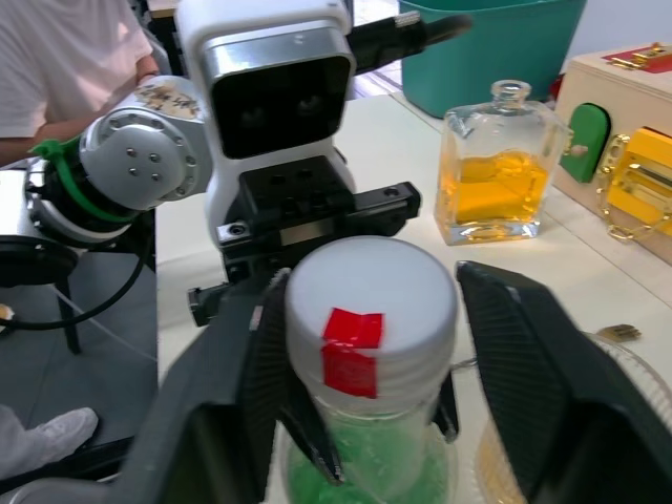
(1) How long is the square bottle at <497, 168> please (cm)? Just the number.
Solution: 14.2
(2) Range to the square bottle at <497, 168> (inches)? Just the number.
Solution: 13.7
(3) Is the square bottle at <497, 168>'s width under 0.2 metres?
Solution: yes
